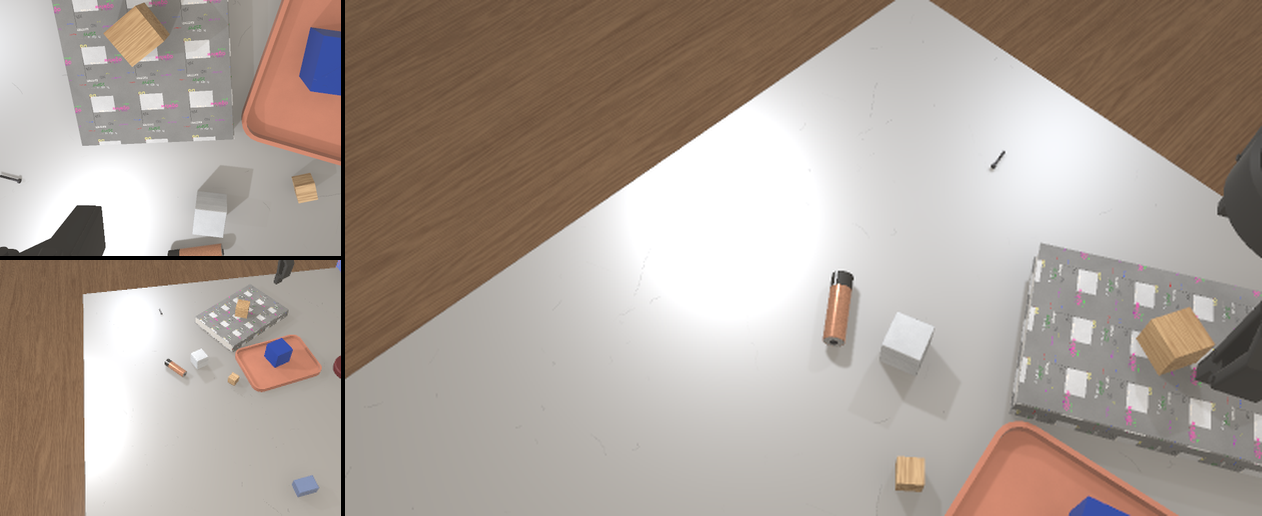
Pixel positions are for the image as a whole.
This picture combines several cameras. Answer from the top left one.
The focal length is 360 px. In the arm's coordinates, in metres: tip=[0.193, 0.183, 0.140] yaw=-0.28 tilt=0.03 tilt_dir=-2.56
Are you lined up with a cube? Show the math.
Cube: pixel (339, 63)
Where the gripper would land: (227, 74)
Error right in the picture ~ 0.098 m
Error up in the picture ~ 0.020 m
Picture right, in the arm's axes = (cos(yaw), sin(yaw)) = (cos(-0.28), sin(-0.28)) = (0.961, -0.276)
Picture up, in the arm's axes = (-sin(yaw), cos(yaw)) = (0.276, 0.961)
Move = error right * picture right + error up * picture up = 0.098 * (0.961, -0.276) + 0.020 * (0.276, 0.961) = (0.100, -0.008) m
Target = tip + move = (0.193, 0.183) + (0.100, -0.008) = (0.293, 0.175) m
Distance to move = sqrt(0.100**2 + (-0.008)**2) = 0.100 m
Lined up (within 0.02 m)? 0.100 >= 0.02, so no
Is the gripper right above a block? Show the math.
Block: pixel (137, 33)
Where the gripper would land: (227, 74)
Error right in the picture ~ -0.081 m
Error up in the picture ~ 0.045 m
Picture right, in the arm's axes = (cos(yaw), sin(yaw)) = (cos(-0.28), sin(-0.28)) = (0.961, -0.276)
Picture up, in the arm's axes = (-sin(yaw), cos(yaw)) = (0.276, 0.961)
Move = error right * picture right + error up * picture up = -0.081 * (0.961, -0.276) + 0.045 * (0.276, 0.961) = (-0.065, 0.066) m
Target = tip + move = (0.193, 0.183) + (-0.065, 0.066) = (0.128, 0.249) m
Distance to move = sqrt((-0.065)**2 + 0.066**2) = 0.093 m
Lined up (within 0.02 m)? 0.093 >= 0.02, so no
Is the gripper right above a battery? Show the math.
Battery: pixel (197, 254)
Where the gripper would land: (227, 74)
Error right in the picture ~ -0.032 m
Error up in the picture ~ -0.237 m
Picture right, in the arm's axes = (cos(yaw), sin(yaw)) = (cos(-0.28), sin(-0.28)) = (0.961, -0.276)
Picture up, in the arm's axes = (-sin(yaw), cos(yaw)) = (0.276, 0.961)
Move = error right * picture right + error up * picture up = -0.032 * (0.961, -0.276) + (-0.237) * (0.276, 0.961) = (-0.096, -0.219) m
Target = tip + move = (0.193, 0.183) + (-0.096, -0.219) = (0.097, -0.036) m
Distance to move = sqrt((-0.096)**2 + (-0.219)**2) = 0.239 m
Lined up (within 0.02 m)? 0.239 >= 0.02, so no
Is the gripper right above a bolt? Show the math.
Bolt: pixel (17, 180)
Where the gripper would land: (227, 74)
Error right in the picture ~ -0.255 m
Error up in the picture ~ -0.145 m
Picture right, in the arm's axes = (cos(yaw), sin(yaw)) = (cos(-0.28), sin(-0.28)) = (0.961, -0.276)
Picture up, in the arm's axes = (-sin(yaw), cos(yaw)) = (0.276, 0.961)
Move = error right * picture right + error up * picture up = -0.255 * (0.961, -0.276) + (-0.145) * (0.276, 0.961) = (-0.285, -0.069) m
Target = tip + move = (0.193, 0.183) + (-0.285, -0.069) = (-0.092, 0.114) m
Distance to move = sqrt((-0.285)**2 + (-0.069)**2) = 0.293 m
Lined up (within 0.02 m)? 0.293 >= 0.02, so no
